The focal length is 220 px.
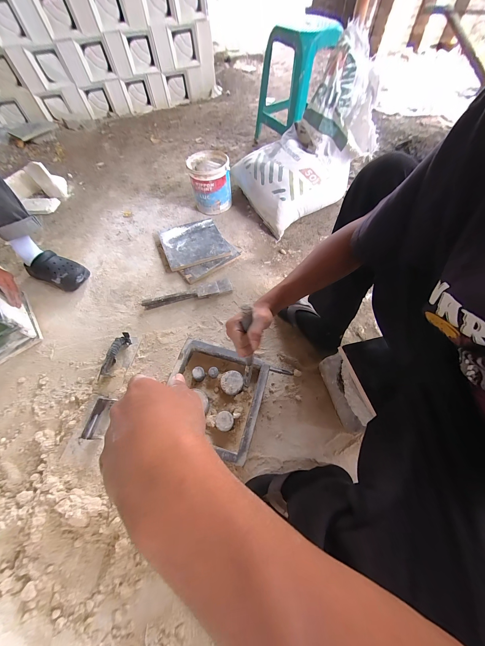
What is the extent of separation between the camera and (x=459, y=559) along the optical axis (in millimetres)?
207

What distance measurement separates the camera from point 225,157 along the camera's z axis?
98.7 centimetres

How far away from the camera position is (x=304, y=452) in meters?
0.599

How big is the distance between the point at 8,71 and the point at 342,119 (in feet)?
5.687

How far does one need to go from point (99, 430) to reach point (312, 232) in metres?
1.058

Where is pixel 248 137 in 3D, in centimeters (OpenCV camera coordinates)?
(3.7, -122.9, 150.8)

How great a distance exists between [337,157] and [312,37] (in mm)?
634

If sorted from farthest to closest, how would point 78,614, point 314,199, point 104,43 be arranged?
point 104,43, point 314,199, point 78,614

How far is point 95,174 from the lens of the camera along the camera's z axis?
3.882 ft

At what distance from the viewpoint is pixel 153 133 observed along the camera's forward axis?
4.475ft

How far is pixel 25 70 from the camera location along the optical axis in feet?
3.930

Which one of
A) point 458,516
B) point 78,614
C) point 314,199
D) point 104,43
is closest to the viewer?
point 458,516

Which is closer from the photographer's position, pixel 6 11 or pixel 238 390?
pixel 238 390

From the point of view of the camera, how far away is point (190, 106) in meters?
1.609

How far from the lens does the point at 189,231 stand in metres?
0.955

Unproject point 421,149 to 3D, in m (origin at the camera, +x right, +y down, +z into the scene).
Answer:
(1.114, -1.079, 1.420)

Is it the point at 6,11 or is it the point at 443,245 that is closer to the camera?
the point at 443,245

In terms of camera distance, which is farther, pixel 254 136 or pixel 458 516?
pixel 254 136

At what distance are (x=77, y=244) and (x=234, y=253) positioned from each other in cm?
64.8

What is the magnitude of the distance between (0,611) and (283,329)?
2.939 feet

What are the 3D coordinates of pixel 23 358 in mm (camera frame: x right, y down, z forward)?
(-681, 113, 692)

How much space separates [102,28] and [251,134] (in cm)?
87.6

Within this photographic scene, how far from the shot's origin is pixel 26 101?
52.05 inches
